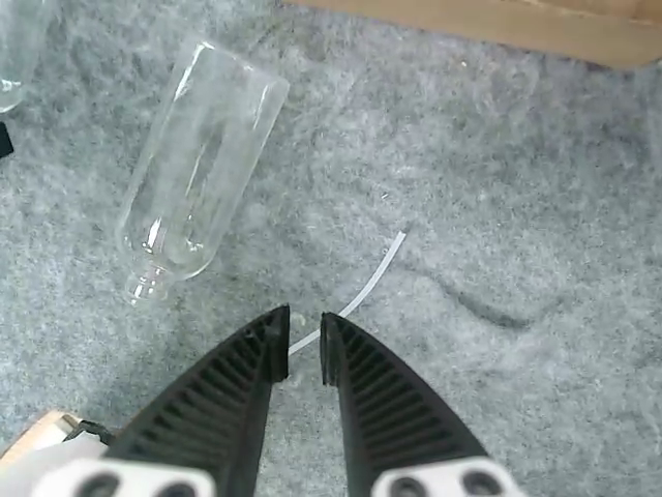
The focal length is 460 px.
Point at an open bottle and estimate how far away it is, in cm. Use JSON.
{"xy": [198, 167], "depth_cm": 21.4}
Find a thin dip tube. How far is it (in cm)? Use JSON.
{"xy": [366, 292], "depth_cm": 21.4}
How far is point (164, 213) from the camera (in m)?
0.219
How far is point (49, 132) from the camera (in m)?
0.223
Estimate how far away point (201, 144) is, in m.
0.212
